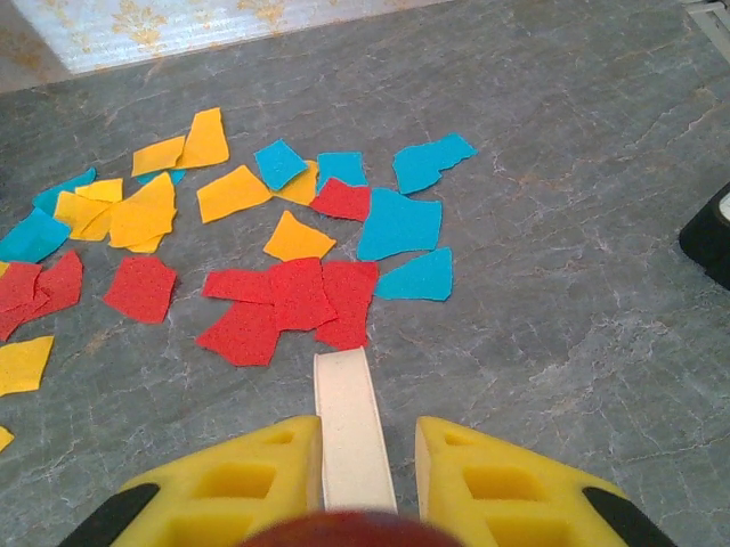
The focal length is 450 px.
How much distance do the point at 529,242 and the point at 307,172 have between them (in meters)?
0.20

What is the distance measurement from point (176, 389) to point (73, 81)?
41.5cm

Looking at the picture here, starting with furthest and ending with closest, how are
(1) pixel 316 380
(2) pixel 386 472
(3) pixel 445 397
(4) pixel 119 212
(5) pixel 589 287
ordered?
(4) pixel 119 212, (5) pixel 589 287, (3) pixel 445 397, (1) pixel 316 380, (2) pixel 386 472

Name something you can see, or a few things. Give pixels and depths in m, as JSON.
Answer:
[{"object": "strip", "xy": [347, 410], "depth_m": 0.160}]

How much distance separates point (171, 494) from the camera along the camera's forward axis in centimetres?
6.2

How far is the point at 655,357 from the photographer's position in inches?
11.07

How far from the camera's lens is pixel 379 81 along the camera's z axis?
0.44 meters

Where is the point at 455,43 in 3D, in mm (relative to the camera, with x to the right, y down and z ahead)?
(88, -230, 451)

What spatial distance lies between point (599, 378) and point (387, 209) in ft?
0.64

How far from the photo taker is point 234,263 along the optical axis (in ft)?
1.18

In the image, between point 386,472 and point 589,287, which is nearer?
point 386,472

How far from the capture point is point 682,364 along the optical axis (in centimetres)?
27.7

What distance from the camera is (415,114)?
0.41m

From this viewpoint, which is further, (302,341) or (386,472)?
(302,341)

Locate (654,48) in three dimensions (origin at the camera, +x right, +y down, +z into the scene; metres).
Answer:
(0.265, -0.207, 0.412)

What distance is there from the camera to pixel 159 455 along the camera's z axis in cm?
29.4

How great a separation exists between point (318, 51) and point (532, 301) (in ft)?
1.14

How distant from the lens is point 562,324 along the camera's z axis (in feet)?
0.98
